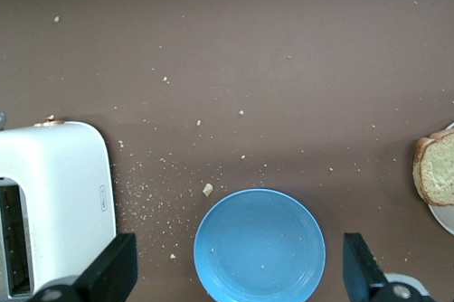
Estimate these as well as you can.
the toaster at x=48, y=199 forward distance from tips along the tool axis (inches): 9
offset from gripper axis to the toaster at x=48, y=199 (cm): left 24, then down 6
